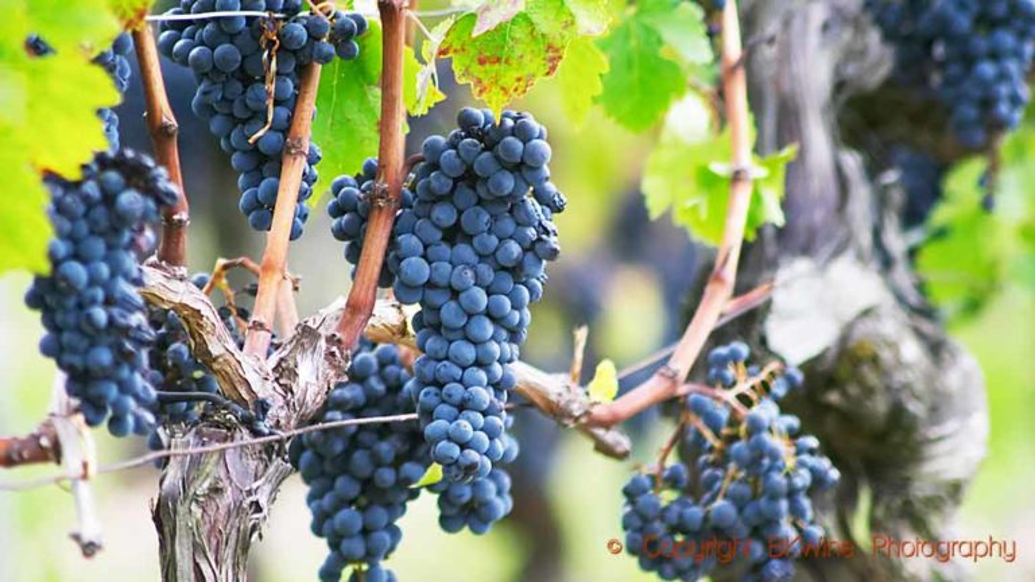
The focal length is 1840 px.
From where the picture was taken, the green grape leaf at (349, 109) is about 894 millimetres away.
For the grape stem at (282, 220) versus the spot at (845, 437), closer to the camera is the grape stem at (282, 220).
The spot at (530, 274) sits 809 millimetres from the camera.
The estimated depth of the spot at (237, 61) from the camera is 796 millimetres.
